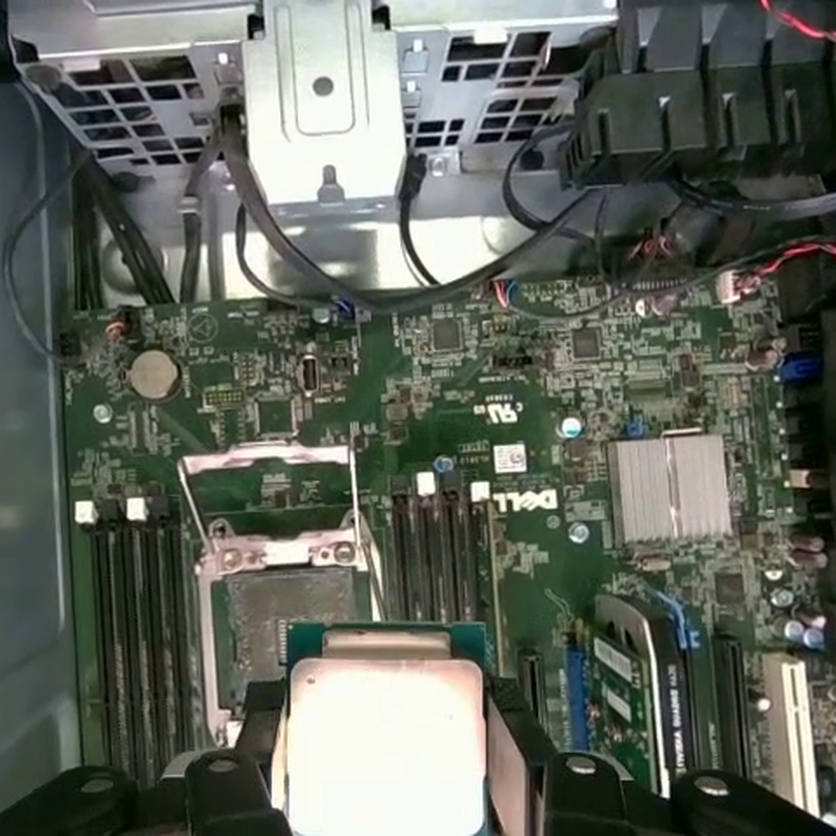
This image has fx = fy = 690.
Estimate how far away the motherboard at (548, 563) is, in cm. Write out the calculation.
Physical size ≈ 30.5 cm
Edge pixels: (74, 577), (822, 555)
Size in the image = √((822 − 74)² + (577 − 555)²) = 748 px
Depth = focal length × physical size / size in the image = 690 × 30.5 / 748 = 28.1 cm
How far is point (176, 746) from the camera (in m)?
0.282
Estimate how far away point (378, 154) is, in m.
0.211
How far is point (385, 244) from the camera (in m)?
0.307
